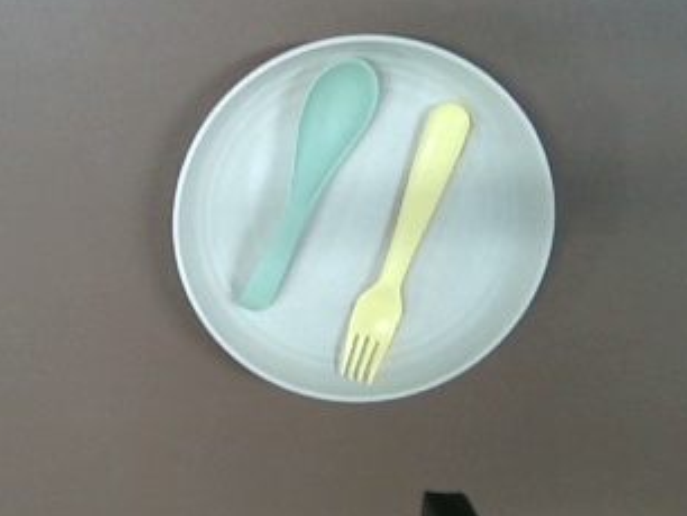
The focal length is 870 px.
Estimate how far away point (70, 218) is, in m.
0.48
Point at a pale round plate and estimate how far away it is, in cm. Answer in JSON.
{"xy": [474, 279], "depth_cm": 48.1}
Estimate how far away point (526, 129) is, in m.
0.44
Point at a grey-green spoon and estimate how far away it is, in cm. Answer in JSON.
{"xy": [340, 102], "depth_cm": 44.8}
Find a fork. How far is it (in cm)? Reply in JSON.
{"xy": [376, 319], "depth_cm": 48.5}
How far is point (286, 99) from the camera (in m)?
0.46
